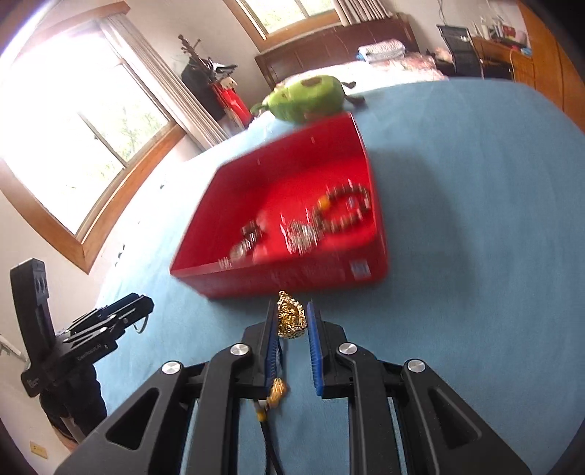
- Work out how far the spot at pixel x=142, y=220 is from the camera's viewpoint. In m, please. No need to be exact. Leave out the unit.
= 0.69
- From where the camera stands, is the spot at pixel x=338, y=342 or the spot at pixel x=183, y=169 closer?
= spot at pixel x=338, y=342
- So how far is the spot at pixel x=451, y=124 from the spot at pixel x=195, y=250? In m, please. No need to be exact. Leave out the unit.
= 0.46
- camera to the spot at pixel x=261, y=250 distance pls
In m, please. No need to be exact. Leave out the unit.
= 0.29
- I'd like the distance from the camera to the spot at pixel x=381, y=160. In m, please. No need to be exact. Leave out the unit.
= 0.29
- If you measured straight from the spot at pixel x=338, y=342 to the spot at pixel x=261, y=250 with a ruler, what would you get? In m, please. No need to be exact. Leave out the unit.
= 0.22
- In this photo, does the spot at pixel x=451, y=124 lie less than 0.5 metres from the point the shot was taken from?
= yes
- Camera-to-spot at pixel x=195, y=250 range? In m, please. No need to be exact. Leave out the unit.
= 0.30
